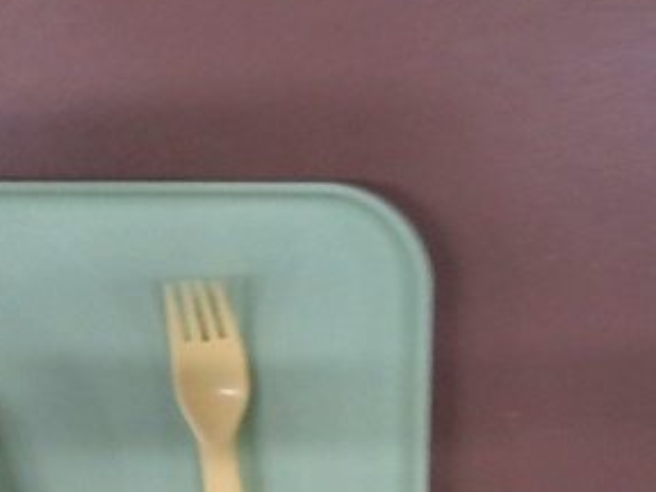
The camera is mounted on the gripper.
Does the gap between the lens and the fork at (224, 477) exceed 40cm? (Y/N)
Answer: N
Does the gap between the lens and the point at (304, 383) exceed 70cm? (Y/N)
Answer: N
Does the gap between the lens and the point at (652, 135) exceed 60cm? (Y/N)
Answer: N
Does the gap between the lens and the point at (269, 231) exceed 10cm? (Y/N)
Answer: Y
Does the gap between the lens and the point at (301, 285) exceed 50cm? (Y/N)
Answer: N
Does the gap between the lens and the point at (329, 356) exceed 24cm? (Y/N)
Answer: Y
